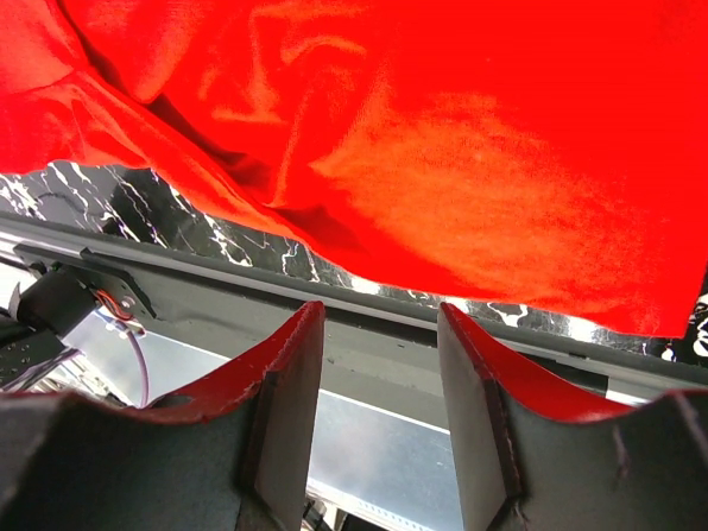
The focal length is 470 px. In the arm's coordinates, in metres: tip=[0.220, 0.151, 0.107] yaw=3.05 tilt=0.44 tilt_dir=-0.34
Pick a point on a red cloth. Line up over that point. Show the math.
Red cloth: at (505, 132)
Where the gripper would land: (469, 159)
Gap right in the image ≈ 0.013 m
Gap up in the image ≈ 0.017 m
Image right, in the arm's axes = (cos(yaw), sin(yaw)) = (cos(3.05), sin(3.05)) = (-0.996, 0.091)
Image up, in the arm's axes = (-sin(yaw), cos(yaw)) = (-0.091, -0.996)
Move = gap right × image right + gap up × image up = 0.013 × (-0.996, 0.091) + 0.017 × (-0.091, -0.996) = (-0.014, -0.016) m
New position = tip + move = (0.220, 0.151) + (-0.014, -0.016) = (0.206, 0.135) m
Length of the move = √((-0.014)² + (-0.016)²) = 0.021 m
Lined up before the move (within 0.02 m)? 0.021 ≥ 0.02, so no
